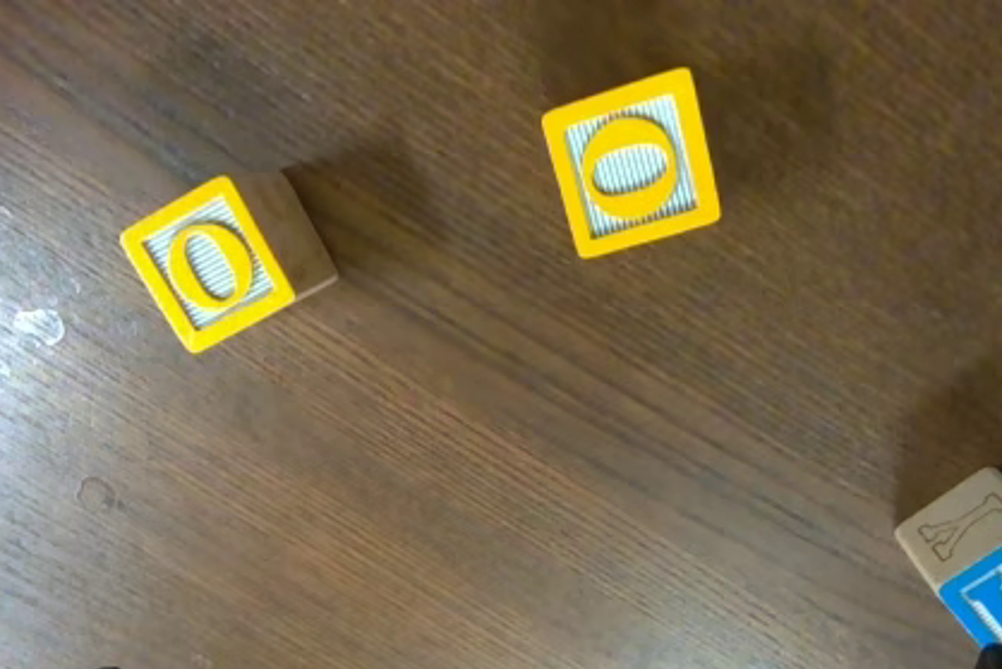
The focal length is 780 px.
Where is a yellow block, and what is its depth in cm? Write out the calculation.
Pixel: (636, 205)
Endpoints: (613, 89), (655, 239)
Span in pixels = sqrt((655 - 613)^2 + (239 - 89)^2) = 156 px
Physical span: about 3.0 cm
Distance = focal length * physical span / span in pixels = 780 * 3.0 / 156 = 15.0 cm
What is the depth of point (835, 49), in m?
0.171
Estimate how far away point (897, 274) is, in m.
0.186
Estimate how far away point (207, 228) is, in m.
0.167
